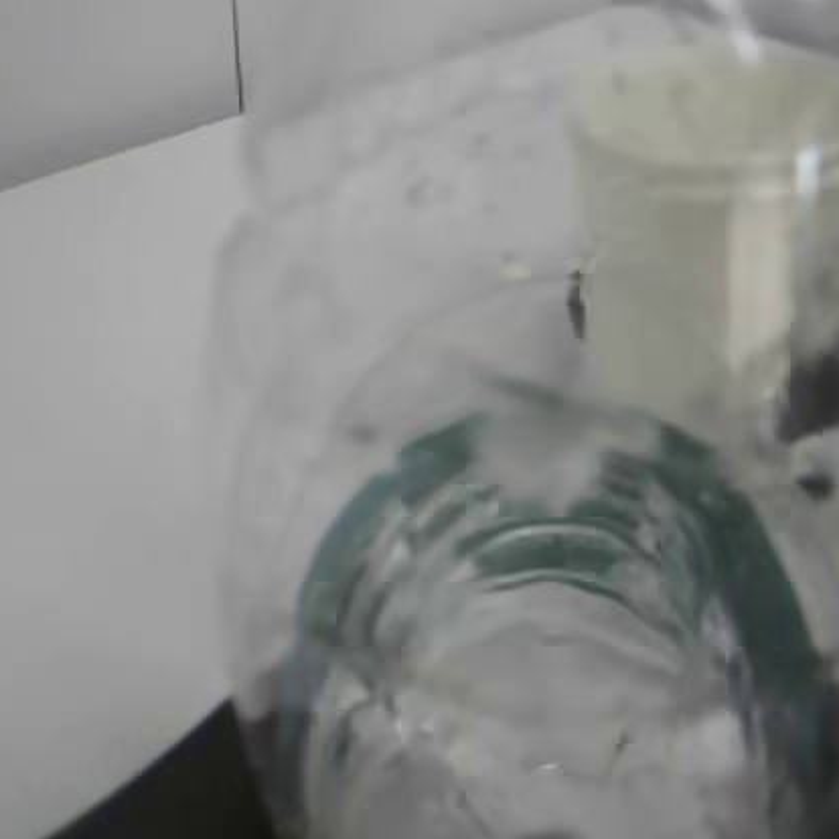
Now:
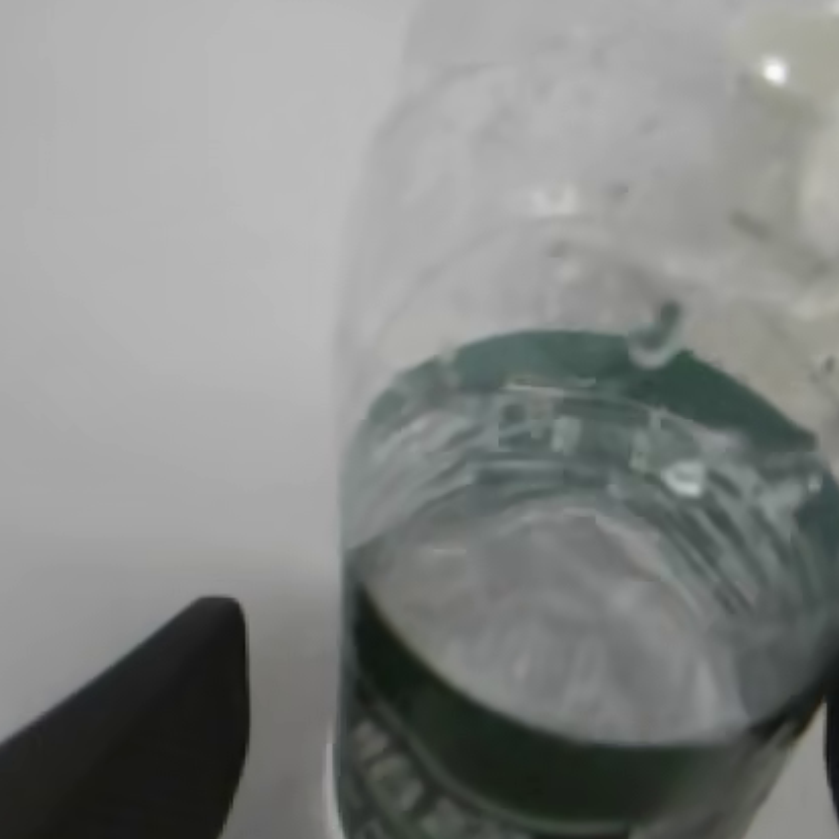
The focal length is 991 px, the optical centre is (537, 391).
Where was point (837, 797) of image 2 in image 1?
on the gripper
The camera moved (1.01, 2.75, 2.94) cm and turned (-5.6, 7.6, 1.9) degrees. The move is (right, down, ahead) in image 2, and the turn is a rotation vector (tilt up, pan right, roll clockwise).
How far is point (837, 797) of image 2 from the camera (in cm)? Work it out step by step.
Same point in image 1: it moves with the camera, so can't triangulate
Estimated depth ~ 10.7 cm
